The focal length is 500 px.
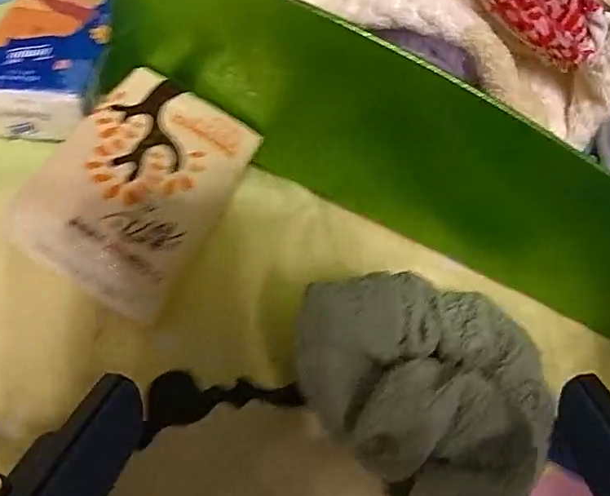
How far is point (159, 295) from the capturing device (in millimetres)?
128

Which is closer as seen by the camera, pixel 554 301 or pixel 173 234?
pixel 173 234

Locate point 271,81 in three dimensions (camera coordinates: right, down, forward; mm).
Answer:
(-12, -53, 154)

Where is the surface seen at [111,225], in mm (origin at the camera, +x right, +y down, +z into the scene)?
(-52, -6, 126)

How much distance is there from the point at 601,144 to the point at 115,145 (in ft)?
0.576

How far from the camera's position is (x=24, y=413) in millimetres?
120

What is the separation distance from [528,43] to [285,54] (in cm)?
9.3

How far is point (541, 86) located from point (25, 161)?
0.202 meters

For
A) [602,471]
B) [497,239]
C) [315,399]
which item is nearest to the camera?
[602,471]

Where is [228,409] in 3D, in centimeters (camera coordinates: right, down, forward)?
(-2.3, 4.7, 14.0)

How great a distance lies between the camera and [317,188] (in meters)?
0.186

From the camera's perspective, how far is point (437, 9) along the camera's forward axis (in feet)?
0.506

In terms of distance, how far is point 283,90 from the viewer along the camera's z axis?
156 mm

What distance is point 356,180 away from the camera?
0.581 feet

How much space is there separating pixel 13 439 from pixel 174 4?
5.42 inches

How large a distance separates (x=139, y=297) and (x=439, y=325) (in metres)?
0.081

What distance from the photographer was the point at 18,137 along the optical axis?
16.0 centimetres

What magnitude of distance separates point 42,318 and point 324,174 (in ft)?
0.356

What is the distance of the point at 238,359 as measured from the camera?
0.490ft

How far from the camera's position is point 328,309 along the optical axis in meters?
0.128

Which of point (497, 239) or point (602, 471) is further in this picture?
point (497, 239)

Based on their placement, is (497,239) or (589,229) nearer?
(589,229)

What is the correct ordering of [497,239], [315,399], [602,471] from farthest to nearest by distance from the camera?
[497,239], [315,399], [602,471]
